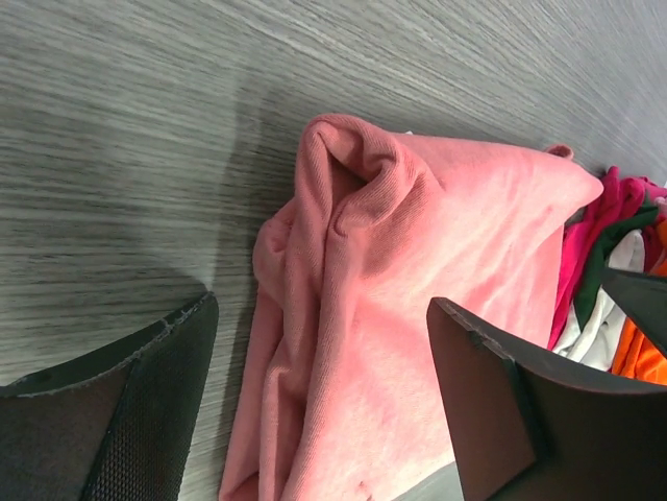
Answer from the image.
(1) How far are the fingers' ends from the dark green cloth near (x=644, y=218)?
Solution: Roughly 36.4 centimeters.
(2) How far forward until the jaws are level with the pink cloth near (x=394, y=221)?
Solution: Something like 2.1 centimeters.
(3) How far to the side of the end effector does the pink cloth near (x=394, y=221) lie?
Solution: Estimate: 2.5 centimeters right.
